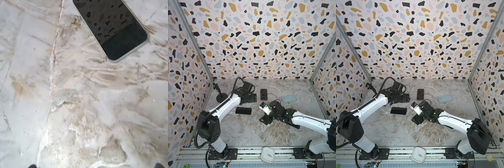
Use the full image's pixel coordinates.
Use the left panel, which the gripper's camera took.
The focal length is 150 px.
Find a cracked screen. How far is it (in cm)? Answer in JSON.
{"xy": [109, 20], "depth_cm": 24.7}
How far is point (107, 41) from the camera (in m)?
0.24
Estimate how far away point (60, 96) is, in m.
0.24
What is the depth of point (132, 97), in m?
0.22
